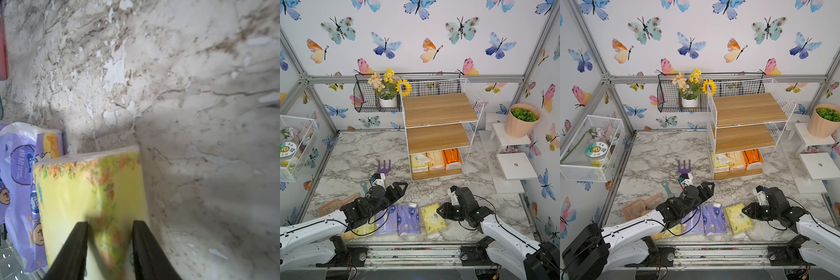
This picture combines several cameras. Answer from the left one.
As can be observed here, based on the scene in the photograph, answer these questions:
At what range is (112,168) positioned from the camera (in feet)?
0.28

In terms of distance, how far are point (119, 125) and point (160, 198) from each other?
0.204ft

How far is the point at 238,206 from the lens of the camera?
101 mm

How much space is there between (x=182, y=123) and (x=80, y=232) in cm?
8.5

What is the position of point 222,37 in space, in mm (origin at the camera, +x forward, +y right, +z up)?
(97, 42, 51)

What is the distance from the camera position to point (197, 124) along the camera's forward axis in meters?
0.11

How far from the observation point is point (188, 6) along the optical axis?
0.341 ft

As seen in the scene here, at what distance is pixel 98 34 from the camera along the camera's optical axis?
0.14 meters

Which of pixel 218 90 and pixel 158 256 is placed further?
pixel 218 90

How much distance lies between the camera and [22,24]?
0.679 ft

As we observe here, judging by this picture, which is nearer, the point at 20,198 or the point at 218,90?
the point at 218,90

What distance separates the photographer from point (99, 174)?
0.08 meters

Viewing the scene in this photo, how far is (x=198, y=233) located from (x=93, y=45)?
0.16 metres

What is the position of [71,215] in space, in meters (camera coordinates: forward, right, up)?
(0.092, -0.042, -0.043)

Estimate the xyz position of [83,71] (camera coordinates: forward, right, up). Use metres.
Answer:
(0.152, -0.056, 0.064)

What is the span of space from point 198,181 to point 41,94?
205 millimetres

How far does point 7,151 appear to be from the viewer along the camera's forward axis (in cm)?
16.1

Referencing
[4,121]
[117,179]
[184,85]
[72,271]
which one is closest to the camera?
[72,271]

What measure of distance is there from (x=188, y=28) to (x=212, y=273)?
0.14 meters

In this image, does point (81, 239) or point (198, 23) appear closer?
point (81, 239)

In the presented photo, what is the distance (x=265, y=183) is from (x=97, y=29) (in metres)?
0.15

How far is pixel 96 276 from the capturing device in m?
0.08

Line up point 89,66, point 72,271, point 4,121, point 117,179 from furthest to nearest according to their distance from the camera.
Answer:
point 4,121
point 89,66
point 117,179
point 72,271
